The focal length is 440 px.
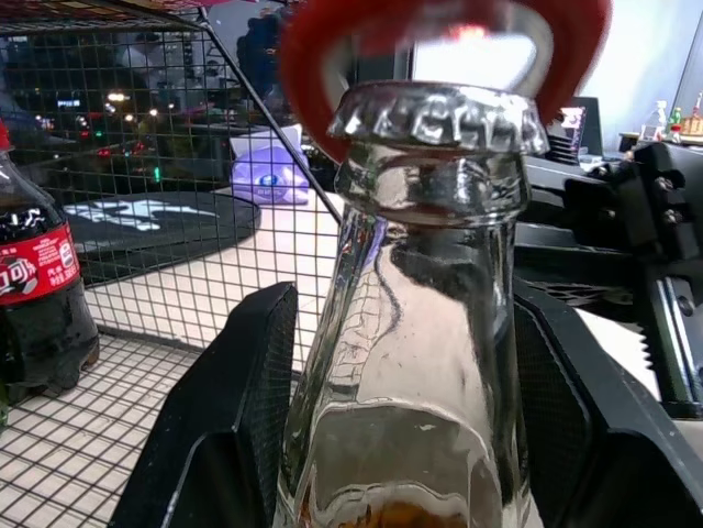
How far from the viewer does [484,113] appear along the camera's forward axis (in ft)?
0.211

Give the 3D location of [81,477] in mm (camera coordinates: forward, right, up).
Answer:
(203, -127, -101)

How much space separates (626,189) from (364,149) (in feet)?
0.330

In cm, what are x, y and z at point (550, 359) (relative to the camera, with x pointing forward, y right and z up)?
(7.0, 3.2, -1.5)

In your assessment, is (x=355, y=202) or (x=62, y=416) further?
(x=62, y=416)

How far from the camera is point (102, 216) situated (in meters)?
0.487

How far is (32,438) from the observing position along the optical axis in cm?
22.5

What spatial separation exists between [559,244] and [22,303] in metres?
0.254

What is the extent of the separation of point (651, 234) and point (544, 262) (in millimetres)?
31

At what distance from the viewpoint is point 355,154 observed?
2.94 inches

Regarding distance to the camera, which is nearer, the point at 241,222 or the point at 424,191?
the point at 424,191

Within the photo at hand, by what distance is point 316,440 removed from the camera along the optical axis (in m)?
0.079

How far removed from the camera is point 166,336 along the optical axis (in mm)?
322

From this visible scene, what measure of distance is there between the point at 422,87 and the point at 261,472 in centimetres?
6.6

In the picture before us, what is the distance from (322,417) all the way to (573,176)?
0.361 ft

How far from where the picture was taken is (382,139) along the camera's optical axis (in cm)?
6.8

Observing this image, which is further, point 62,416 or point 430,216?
point 62,416

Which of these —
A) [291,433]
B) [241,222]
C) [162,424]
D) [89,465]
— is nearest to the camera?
[162,424]

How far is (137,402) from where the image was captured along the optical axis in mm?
255

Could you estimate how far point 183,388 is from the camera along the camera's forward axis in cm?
6.7

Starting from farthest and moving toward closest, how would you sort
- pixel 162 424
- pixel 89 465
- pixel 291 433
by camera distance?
pixel 89 465
pixel 291 433
pixel 162 424

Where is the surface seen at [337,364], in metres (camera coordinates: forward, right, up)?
(0.078, -0.002, -0.018)

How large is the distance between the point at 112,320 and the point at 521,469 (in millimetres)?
338
